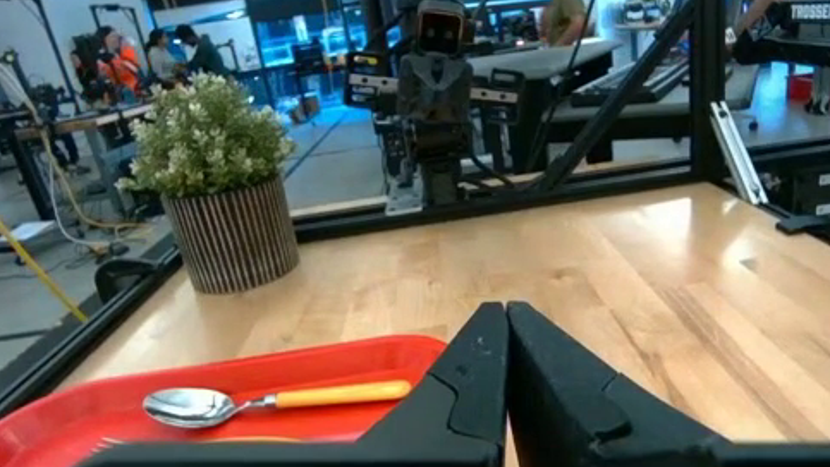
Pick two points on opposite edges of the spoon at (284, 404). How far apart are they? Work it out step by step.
Real size ≈ 15.5 cm
Edge pixels: (145, 409), (361, 402)
Size in the image = sqrt((361 - 145)^2 + (409 - 402)^2) = 216 px
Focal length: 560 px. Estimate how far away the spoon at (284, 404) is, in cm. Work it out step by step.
Depth = focal length * real size / size in the image = 560 * 15.5 / 216 = 40.2 cm
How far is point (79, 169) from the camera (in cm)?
460.8
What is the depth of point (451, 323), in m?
0.499
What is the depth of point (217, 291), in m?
0.639
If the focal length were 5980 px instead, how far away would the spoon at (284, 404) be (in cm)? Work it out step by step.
Depth = focal length * real size / size in the image = 5980 * 15.5 / 216 = 429.1 cm
